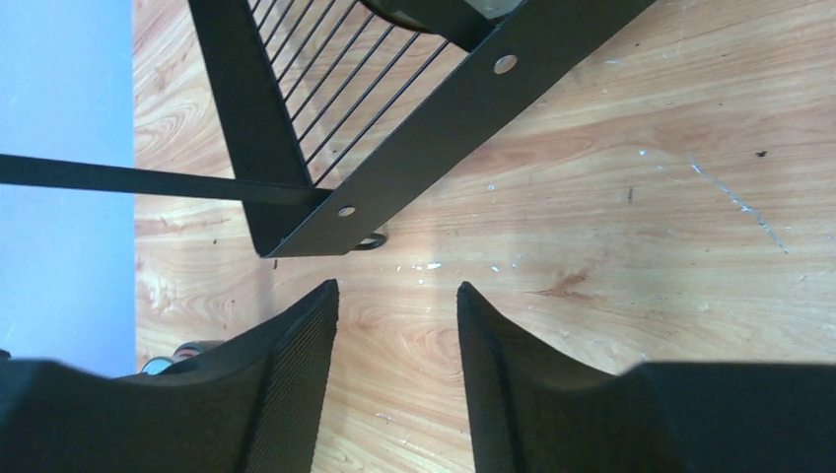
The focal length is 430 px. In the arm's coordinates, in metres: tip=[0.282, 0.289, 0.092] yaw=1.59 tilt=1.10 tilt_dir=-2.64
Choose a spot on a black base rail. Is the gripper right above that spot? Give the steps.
Black base rail: at (309, 221)
Going straight down, the gripper lands at: (508, 279)
Gap right in the image ≈ -0.058 m
Gap up in the image ≈ 0.027 m
Image right, in the arm's axes = (cos(yaw), sin(yaw)) = (cos(1.59), sin(1.59)) = (-0.019, 1.000)
Image up, in the arm's axes = (-sin(yaw), cos(yaw)) = (-1.000, -0.019)
Move = gap right × image right + gap up × image up = -0.058 × (-0.019, 1.000) + 0.027 × (-1.000, -0.019) = (-0.026, -0.059) m
Target = tip + move = (0.282, 0.289) + (-0.026, -0.059) = (0.256, 0.230) m
Distance to move = √((-0.026)² + (-0.059)²) = 0.064 m
Lined up (within 0.02 m)? 0.064 ≥ 0.02, so no
